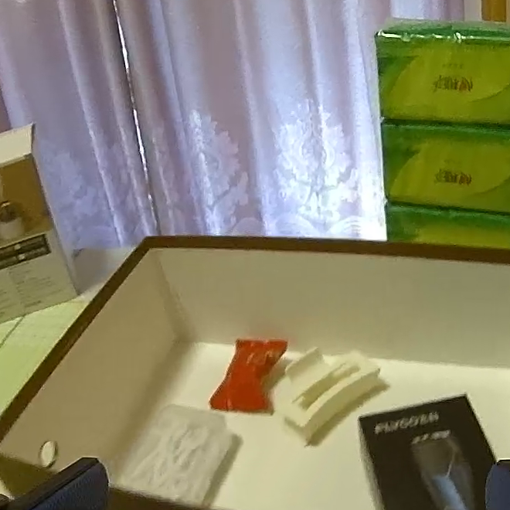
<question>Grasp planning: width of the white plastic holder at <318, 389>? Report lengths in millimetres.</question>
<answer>57 mm.</answer>
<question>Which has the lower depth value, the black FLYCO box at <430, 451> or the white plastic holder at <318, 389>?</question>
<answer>The black FLYCO box.</answer>
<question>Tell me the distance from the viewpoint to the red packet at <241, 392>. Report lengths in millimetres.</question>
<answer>463 mm.</answer>
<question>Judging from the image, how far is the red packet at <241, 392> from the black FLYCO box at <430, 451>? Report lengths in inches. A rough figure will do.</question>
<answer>7 in.</answer>
